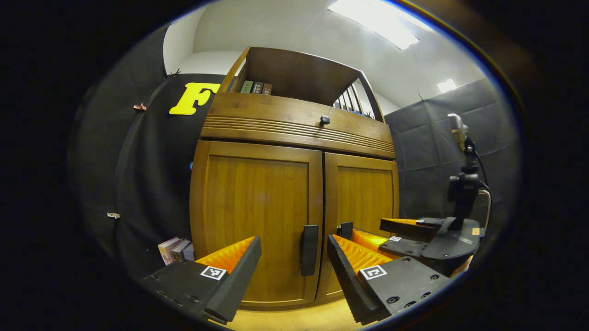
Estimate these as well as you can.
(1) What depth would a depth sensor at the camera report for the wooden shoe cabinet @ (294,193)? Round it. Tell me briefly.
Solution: Somewhere near 30 cm.
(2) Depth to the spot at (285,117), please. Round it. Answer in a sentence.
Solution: I'd estimate 33 cm.
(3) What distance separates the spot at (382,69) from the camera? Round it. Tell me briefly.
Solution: 144 cm, roughly.
